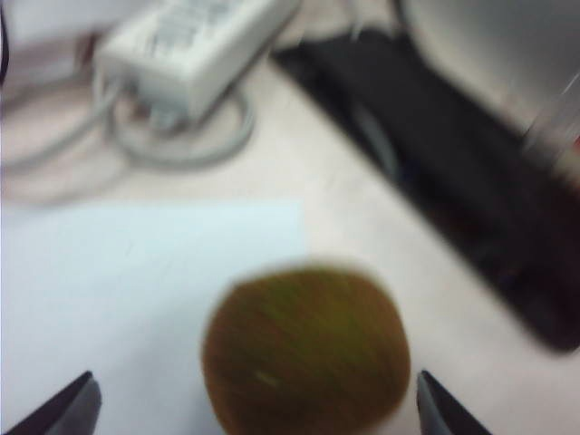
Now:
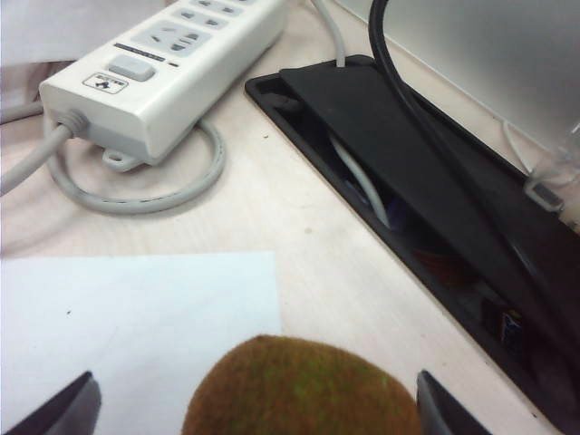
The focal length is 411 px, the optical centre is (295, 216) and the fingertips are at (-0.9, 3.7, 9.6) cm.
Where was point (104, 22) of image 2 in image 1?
out of view
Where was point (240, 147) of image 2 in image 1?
[267, 110]
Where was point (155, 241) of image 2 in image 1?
[197, 192]
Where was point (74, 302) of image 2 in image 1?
[133, 240]
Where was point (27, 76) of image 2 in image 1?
[75, 48]
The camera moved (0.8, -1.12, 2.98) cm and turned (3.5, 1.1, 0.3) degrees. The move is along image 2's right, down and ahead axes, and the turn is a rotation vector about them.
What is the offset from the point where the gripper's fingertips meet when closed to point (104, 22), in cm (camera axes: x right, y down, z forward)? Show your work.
Match in image 1: out of view, so can't triangulate
Estimated depth ≈ 24.8 cm
Right of the camera ≈ -11.4 cm
Down from the camera ≈ -11.6 cm
From the fingertips = (right, down, depth) − fingertips = (-11.4, -11.6, 24.8) − (-0.9, 3.7, 9.6) = (-10.5, -15.3, 15.2) cm
Would closing now pinch that exact spot? no
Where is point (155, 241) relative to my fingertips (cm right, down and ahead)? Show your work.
Match in image 1: (197, 192)
Lens distortion: small
Without the rotation = (197, 192) rotated by (-3.5, -1.1, -0.3) degrees = (189, 218)
Parallax in x = 189 − 155 = 34 px
Pixels from centre = 189 − 295 = -106 px
Depth = (focal length × move right − pixels from centre × move ahead) / parallax = (411 × 0.8 − (-106) × 2.98) / 34 = (328.8 − (-315.88)) / 34 = 644.68 / 34 = 19.0 cm
Right of the camera = (x − centre x) × depth / focal length = (155 − 295) × 19.0 / 411 = -6.5 cm
Down from the camera = (y − centre y) × depth / focal length = (241 − 216) × 19.0 / 411 = 1.2 cm
From the fingertips = (right, down, depth) − fingertips = (-6.5, 1.2, 19.0) − (-0.9, 3.7, 9.6) = (-5.6, -2.5, 9.4) cm
Would closing now pinch that exact spot? no
